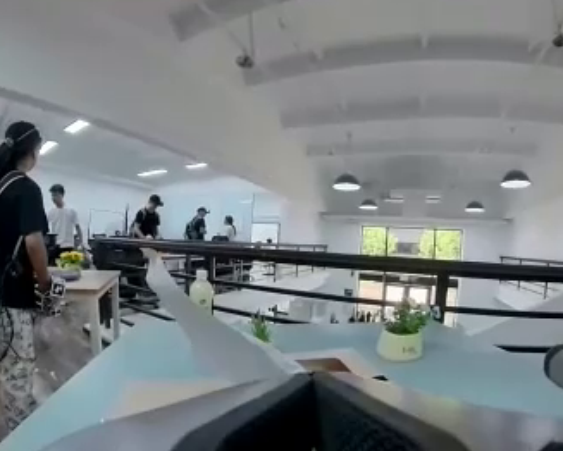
Input: How far from the camera would you say the spot at pixel (470, 143) is?
Output: 4.83 m.
Input: What depth does the camera see the spot at pixel (469, 154) at?
Output: 4.94 m.
Input: What's the distance to the spot at pixel (531, 162) from the camera position?
Output: 4.65 m.
Input: i need the depth for the spot at pixel (317, 61)
Output: 3.57 m.
Input: For this image, is the camera closer to the spot at pixel (431, 269) or not, when compared with the spot at pixel (233, 185)?
Output: Yes.
Input: distance camera the spot at pixel (446, 131)
Output: 4.80 m.
